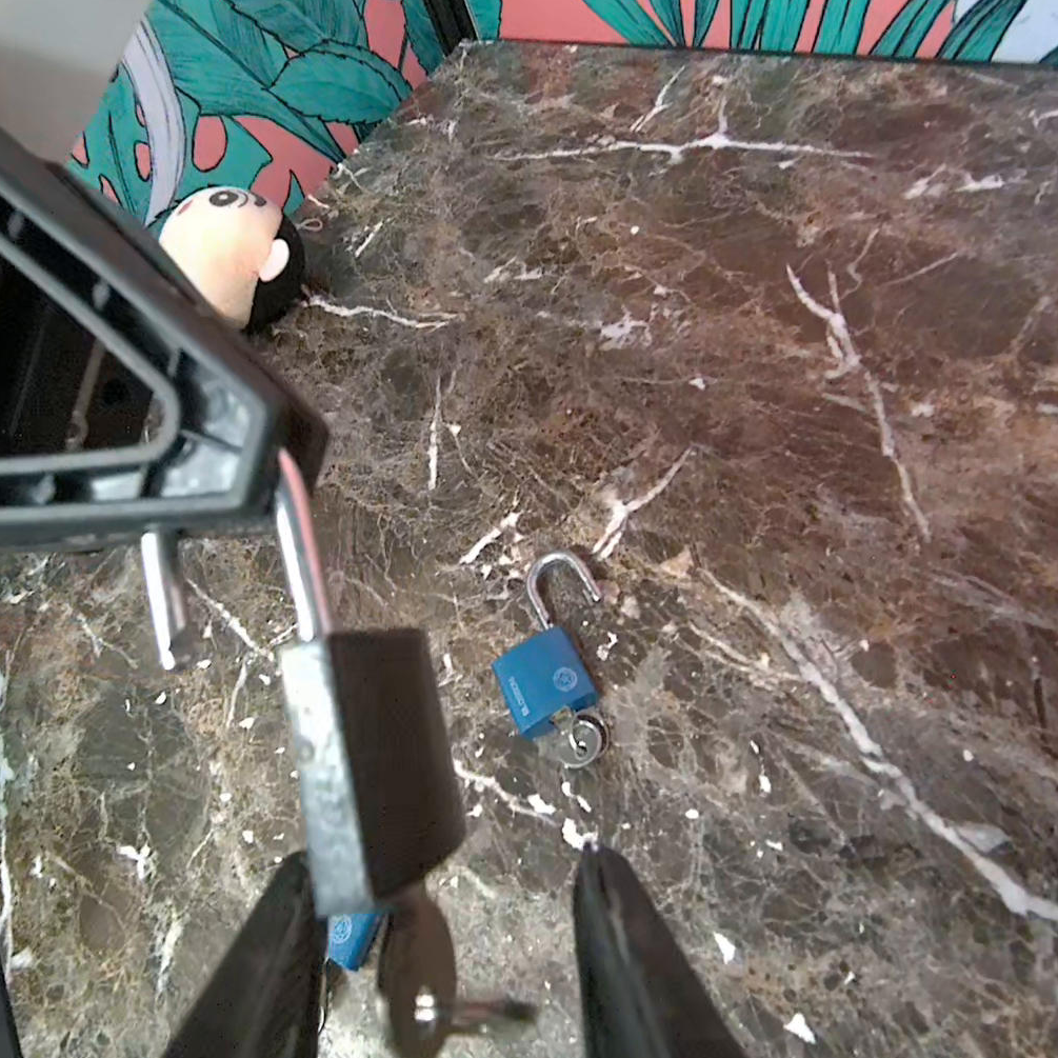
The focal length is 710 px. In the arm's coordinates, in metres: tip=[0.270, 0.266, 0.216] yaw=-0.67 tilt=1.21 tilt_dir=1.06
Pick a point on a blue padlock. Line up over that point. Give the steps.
Blue padlock: at (540, 672)
Where the gripper would land: (436, 888)
Error right in the image ≈ -0.030 m (measured parallel to the ground, though from here the point appears right of the landing spot)
Error up in the image ≈ 0.119 m
Image right, in the arm's axes = (cos(yaw), sin(yaw)) = (cos(-0.67), sin(-0.67)) = (0.784, -0.621)
Image up, in the arm's axes = (-sin(yaw), cos(yaw)) = (0.621, 0.784)
Move = error right × image right + error up × image up = -0.030 × (0.784, -0.621) + 0.119 × (0.621, 0.784) = (0.050, 0.112) m
Goal = tip + move = (0.270, 0.266) + (0.050, 0.112) = (0.320, 0.378) m
Length of the move = √(0.050² + 0.112²) = 0.123 m
Lined up before the move (within 0.02 m)? 0.123 ≥ 0.02, so no
